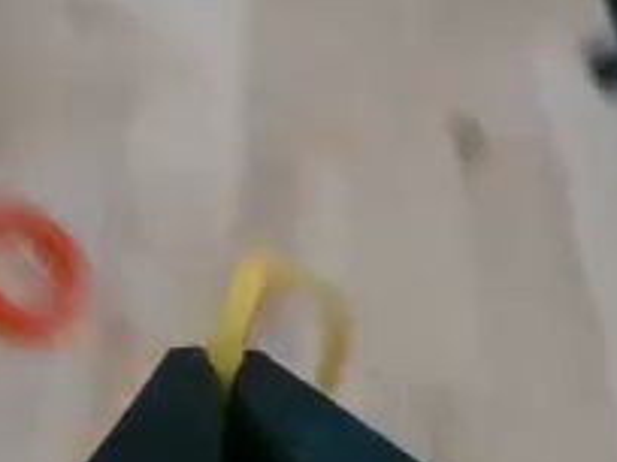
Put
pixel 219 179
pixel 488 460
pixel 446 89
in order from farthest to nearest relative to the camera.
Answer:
pixel 446 89 → pixel 219 179 → pixel 488 460

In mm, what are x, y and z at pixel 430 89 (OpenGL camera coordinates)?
(53, 65, -460)

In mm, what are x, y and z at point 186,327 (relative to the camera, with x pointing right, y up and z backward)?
(-45, -34, -349)

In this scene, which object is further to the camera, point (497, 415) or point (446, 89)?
point (446, 89)

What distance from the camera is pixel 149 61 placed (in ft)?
1.384

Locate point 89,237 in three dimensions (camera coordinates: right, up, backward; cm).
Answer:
(-8.3, -0.2, -36.0)

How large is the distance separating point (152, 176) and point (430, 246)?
11.3 centimetres

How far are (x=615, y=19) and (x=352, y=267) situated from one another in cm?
23.4

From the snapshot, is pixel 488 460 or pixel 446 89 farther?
pixel 446 89

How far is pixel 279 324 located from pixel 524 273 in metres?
0.106

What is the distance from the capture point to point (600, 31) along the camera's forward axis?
52.0 centimetres

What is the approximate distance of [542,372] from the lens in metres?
0.380

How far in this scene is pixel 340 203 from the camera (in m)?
0.404

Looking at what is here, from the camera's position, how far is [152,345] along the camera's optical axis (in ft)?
1.115

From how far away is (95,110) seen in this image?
15.66 inches

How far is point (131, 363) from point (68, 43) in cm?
15.9

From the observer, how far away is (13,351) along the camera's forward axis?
12.72 inches

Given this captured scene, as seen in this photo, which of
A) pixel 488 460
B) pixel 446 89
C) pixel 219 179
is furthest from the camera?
pixel 446 89

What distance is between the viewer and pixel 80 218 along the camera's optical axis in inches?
14.31

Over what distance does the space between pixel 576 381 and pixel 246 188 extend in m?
0.141

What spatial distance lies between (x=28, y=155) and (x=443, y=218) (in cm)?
16.9

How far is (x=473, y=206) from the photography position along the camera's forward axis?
1.385 ft
